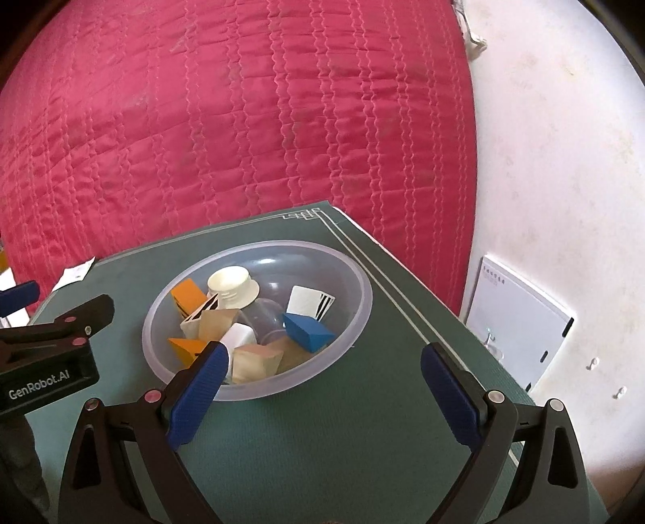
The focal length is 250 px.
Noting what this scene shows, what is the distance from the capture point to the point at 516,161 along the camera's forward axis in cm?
49.6

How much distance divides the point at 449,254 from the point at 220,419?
2.575 ft

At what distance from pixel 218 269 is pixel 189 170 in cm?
32.5

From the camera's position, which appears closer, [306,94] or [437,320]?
[437,320]

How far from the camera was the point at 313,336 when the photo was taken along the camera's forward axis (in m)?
0.176

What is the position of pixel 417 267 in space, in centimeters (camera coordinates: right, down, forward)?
(28.3, -1.5, 72.0)

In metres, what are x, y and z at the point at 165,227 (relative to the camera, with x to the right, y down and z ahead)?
(-0.374, -0.106, 0.495)

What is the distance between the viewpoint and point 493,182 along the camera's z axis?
604mm

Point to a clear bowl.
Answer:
[359,282]

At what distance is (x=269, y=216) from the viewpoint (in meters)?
0.529

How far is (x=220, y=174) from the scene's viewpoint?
1.596 ft

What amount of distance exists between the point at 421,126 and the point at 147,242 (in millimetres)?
753

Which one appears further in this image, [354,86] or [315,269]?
[354,86]

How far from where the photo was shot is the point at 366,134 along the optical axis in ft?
1.705

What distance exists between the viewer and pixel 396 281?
0.930 feet

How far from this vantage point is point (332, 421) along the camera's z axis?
148 mm

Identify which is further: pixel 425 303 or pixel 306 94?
pixel 306 94

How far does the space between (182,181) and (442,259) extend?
769mm
